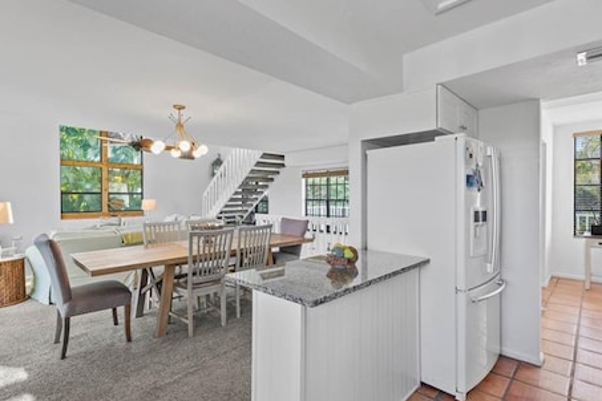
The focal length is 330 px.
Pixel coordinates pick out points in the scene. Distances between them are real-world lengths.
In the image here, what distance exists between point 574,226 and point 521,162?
3499 millimetres

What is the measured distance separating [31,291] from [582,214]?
26.1 ft

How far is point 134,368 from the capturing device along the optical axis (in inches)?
101

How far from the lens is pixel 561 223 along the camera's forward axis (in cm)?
511

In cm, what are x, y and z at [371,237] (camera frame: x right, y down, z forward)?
(57, 29, 262)

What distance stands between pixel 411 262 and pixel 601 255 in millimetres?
4643

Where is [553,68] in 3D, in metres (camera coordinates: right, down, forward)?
(1.55, -0.81, 1.93)

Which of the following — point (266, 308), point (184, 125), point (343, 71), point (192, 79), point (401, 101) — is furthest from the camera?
point (184, 125)

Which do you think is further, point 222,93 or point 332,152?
point 332,152

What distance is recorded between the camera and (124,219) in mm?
7888

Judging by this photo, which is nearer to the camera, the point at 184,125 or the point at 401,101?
the point at 401,101

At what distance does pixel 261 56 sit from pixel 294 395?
173 centimetres

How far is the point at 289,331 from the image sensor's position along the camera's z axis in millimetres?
1492

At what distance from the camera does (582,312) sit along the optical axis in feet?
12.1

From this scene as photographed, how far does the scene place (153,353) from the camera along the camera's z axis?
9.16ft

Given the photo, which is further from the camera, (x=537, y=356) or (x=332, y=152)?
(x=332, y=152)

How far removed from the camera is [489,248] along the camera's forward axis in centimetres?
236

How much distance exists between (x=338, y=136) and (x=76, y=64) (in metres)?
4.27

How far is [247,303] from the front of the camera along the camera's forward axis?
4017 mm

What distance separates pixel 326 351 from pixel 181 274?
2.63 meters

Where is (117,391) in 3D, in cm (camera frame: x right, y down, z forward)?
(-124, 128, 228)

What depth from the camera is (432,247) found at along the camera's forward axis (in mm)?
2234

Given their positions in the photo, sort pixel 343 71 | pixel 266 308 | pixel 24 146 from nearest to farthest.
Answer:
pixel 266 308
pixel 343 71
pixel 24 146
